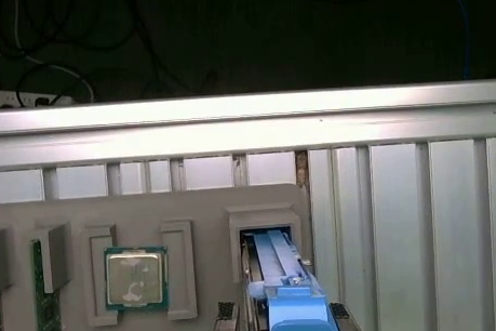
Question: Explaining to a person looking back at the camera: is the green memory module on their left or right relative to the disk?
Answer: right

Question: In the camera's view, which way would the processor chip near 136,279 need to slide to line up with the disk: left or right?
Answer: right

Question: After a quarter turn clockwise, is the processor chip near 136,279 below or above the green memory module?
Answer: below

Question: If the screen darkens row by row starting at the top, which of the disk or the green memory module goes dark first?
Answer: the disk

